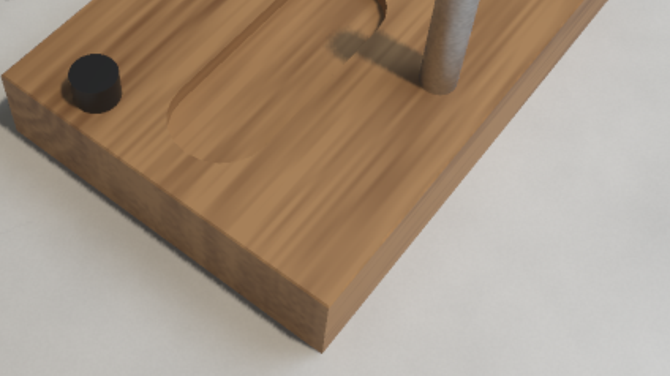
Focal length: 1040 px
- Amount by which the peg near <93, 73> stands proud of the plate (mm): 9
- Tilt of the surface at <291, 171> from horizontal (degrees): 0
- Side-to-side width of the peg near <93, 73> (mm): 14
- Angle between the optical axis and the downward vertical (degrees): 33
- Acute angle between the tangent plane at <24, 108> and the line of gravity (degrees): 0
